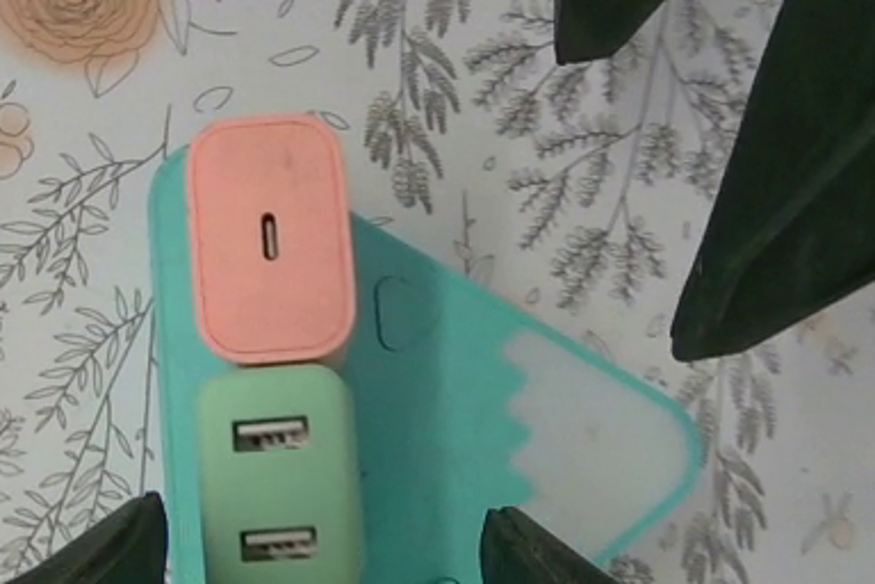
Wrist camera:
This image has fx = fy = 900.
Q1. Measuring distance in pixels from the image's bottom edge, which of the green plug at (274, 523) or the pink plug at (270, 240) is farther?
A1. The pink plug.

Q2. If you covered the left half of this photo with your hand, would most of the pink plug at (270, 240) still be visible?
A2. No.

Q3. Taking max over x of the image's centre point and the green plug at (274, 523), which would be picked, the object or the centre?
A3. The centre.

